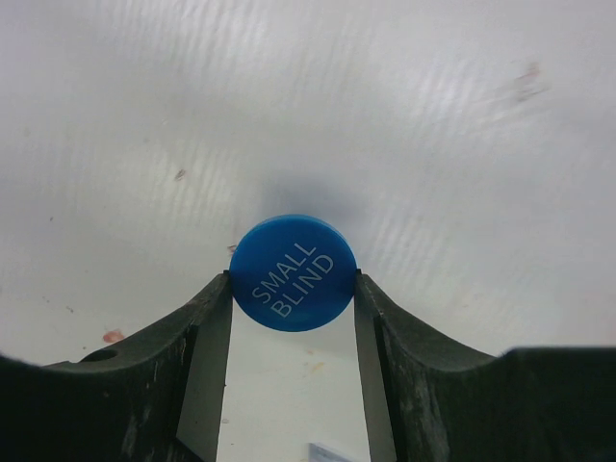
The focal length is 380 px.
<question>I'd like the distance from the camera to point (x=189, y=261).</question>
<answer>19.3cm</answer>
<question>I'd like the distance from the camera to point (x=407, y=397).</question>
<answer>6.5cm</answer>
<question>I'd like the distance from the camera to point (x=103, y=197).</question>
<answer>18.0cm</answer>
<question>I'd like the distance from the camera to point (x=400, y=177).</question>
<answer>17.5cm</answer>
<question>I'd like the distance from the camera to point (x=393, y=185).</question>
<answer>17.6cm</answer>
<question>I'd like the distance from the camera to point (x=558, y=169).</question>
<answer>17.3cm</answer>
